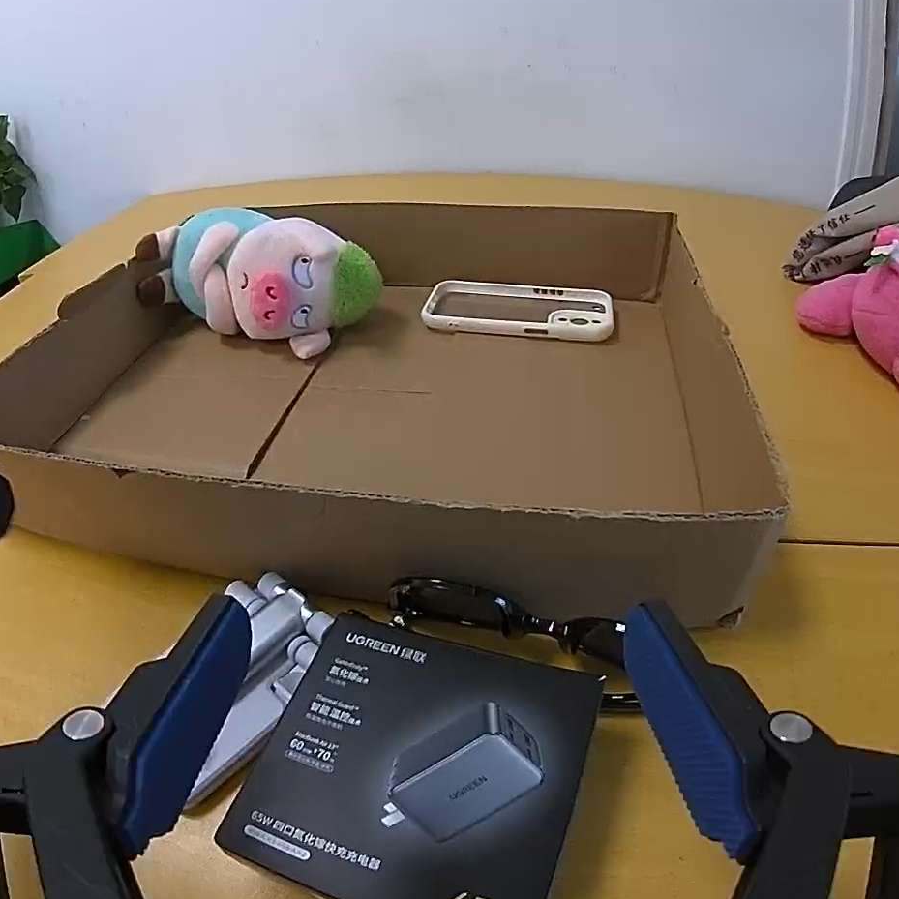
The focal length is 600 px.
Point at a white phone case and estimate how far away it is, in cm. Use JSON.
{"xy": [461, 305], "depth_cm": 47.2}
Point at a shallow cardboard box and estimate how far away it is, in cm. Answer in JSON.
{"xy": [579, 480], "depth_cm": 31.9}
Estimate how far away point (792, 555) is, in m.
0.267
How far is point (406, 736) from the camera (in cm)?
17.1
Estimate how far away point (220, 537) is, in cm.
24.4
